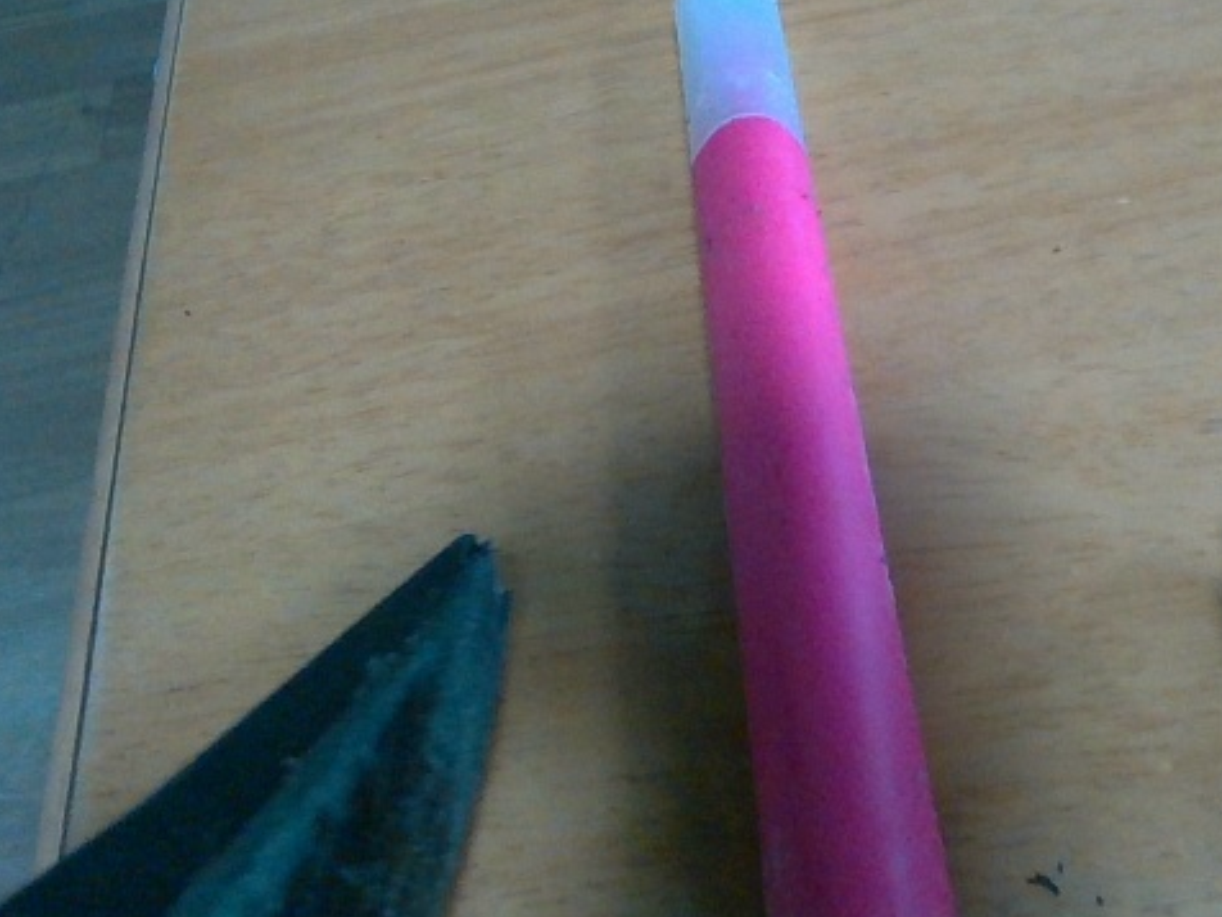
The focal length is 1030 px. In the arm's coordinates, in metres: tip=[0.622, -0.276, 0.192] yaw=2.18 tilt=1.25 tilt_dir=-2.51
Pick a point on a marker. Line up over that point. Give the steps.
Marker: at (856, 887)
Spot straight below the gripper: (865, 563)
Error right in the image ≈ -0.002 m
Error up in the image ≈ -0.031 m
Image right, in the arm's axes = (cos(yaw), sin(yaw)) = (cos(2.18), sin(2.18)) = (-0.572, 0.820)
Image up, in the arm's axes = (-sin(yaw), cos(yaw)) = (-0.820, -0.572)
Move = error right * image right + error up * image up = -0.002 * (-0.572, 0.820) + (-0.031) * (-0.820, -0.572) = (0.027, 0.016) m
New position = tip + move = (0.622, -0.276) + (0.027, 0.016) = (0.649, -0.260) m
Length of the move = sqrt(0.027^2 + 0.016^2) = 0.031 m
Lined up to begin with (within 0.02 m)? 0.031 >= 0.02, so no
